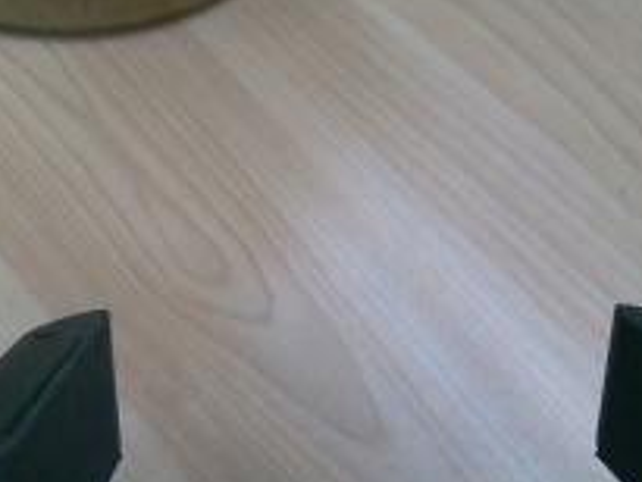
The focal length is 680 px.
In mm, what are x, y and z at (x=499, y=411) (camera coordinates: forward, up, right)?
(157, -40, 41)

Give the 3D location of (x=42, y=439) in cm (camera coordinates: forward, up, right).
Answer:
(6.9, -2.1, -2.9)

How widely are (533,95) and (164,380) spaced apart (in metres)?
0.134

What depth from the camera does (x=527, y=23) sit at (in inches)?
8.57

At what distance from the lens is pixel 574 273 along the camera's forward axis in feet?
0.587

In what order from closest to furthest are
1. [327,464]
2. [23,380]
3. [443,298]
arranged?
1. [23,380]
2. [327,464]
3. [443,298]

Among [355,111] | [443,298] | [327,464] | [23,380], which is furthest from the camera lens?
[355,111]

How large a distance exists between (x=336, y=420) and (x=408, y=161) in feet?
0.240

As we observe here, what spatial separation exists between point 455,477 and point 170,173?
0.097 m

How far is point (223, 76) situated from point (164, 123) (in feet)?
0.073

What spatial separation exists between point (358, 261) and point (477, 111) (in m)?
0.062

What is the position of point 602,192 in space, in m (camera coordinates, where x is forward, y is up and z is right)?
(0.193, 0.013, 0.078)

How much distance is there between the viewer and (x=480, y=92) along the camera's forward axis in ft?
0.657

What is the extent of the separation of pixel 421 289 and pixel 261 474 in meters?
0.059

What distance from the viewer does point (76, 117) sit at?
0.553 feet

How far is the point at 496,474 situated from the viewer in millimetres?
150

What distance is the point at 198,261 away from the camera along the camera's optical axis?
0.158 m

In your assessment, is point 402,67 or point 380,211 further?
point 402,67

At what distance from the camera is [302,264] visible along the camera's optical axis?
0.536 feet

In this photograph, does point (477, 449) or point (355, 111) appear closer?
point (477, 449)

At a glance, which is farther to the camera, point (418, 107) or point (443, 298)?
point (418, 107)

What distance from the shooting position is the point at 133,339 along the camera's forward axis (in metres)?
0.146

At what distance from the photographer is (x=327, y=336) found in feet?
0.513
